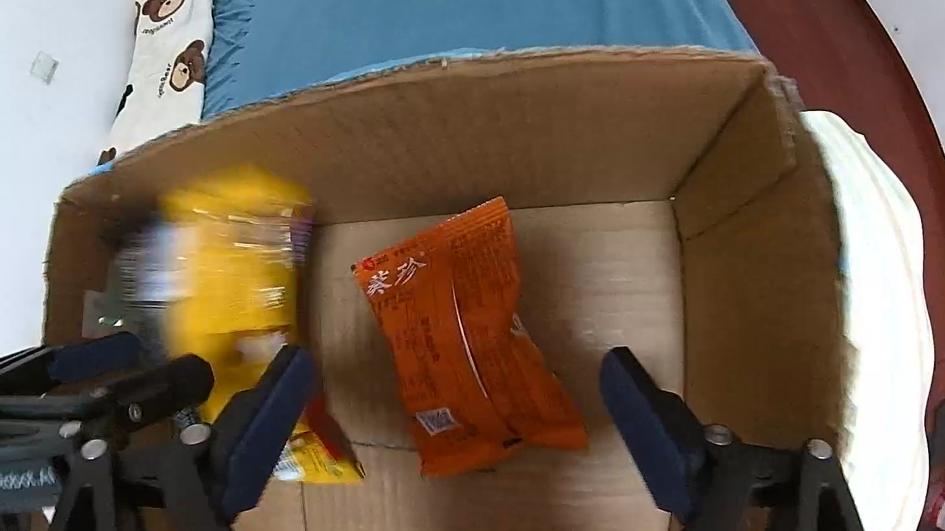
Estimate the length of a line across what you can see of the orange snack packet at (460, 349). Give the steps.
Actual size: about 5.5 cm
Edge pixels: (397, 372), (524, 328)
Apparent size = sqrt((524 - 397)^2 + (372 - 328)^2) = 134 px
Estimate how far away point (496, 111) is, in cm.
11.3
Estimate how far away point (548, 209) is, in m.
0.18
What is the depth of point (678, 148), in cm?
12.4
